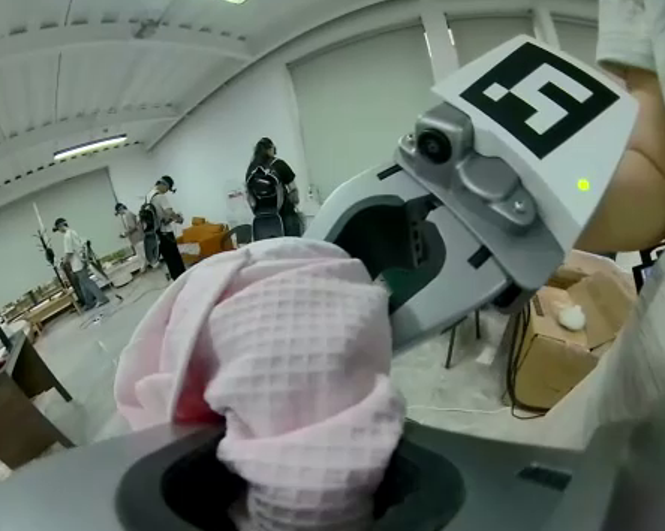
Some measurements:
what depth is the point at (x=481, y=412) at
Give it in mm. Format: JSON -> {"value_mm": 990}
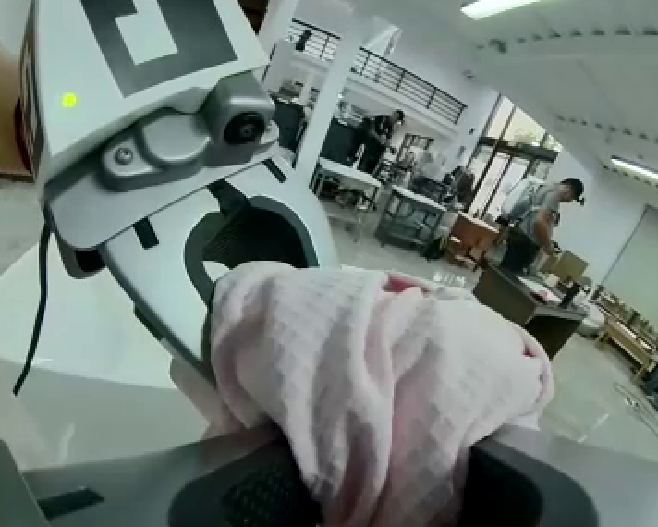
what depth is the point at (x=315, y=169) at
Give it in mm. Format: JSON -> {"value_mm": 3286}
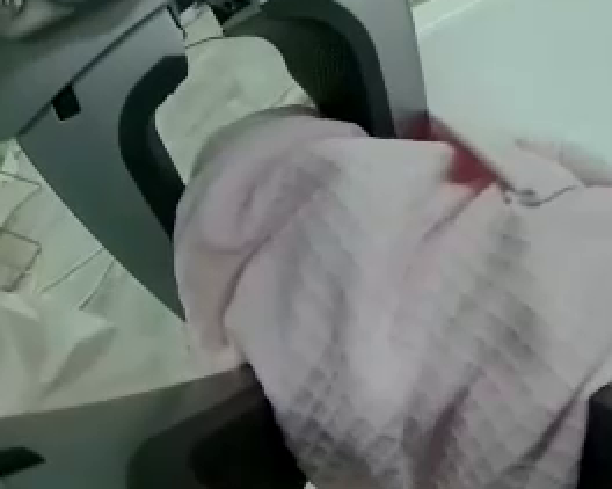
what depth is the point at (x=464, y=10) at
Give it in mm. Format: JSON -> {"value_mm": 180}
